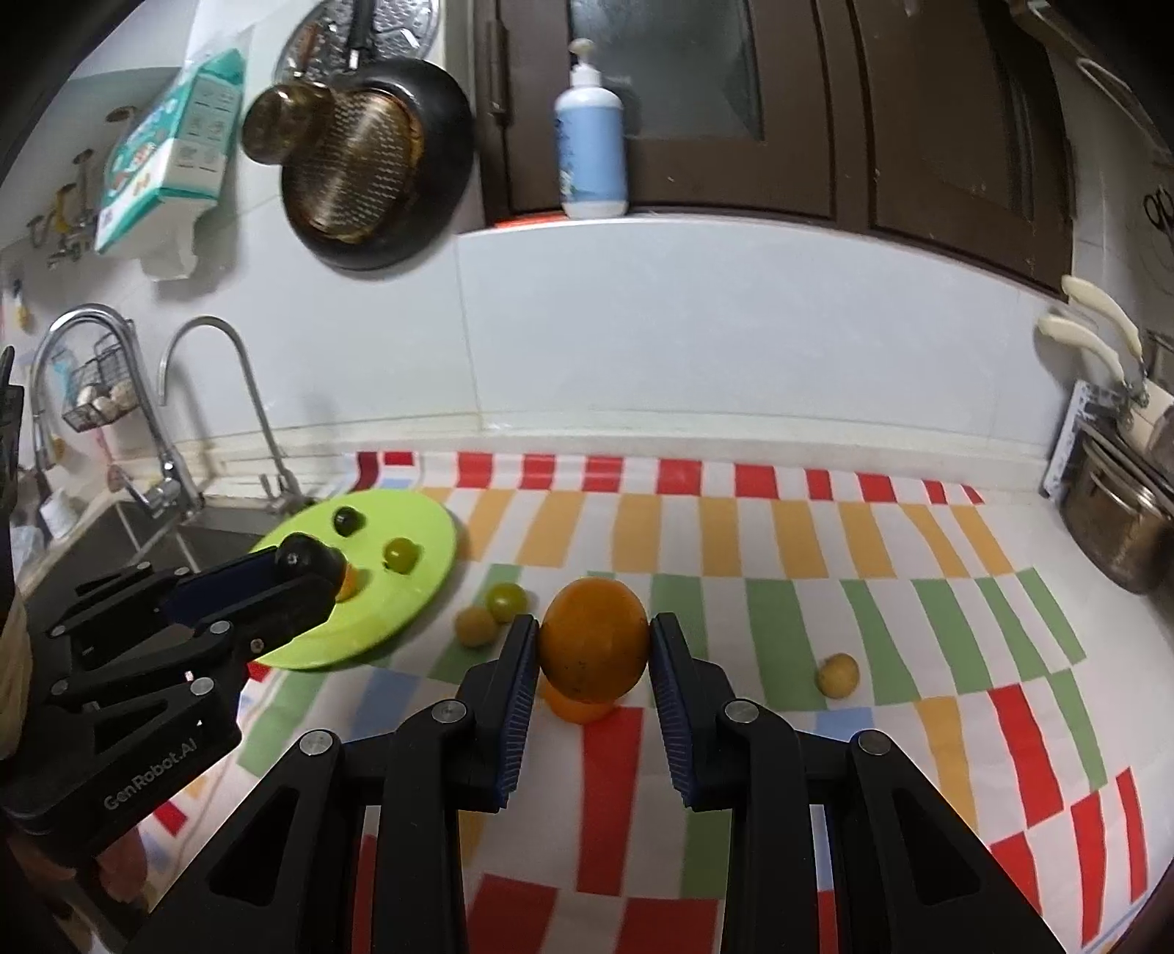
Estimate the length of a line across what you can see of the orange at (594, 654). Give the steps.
Actual size ≈ 3.3 cm
Edges: (594, 577), (594, 702)
Apparent size = 702 - 577 = 125 px
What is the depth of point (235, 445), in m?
0.52
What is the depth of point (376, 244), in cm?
33.1
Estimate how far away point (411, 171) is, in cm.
28.0
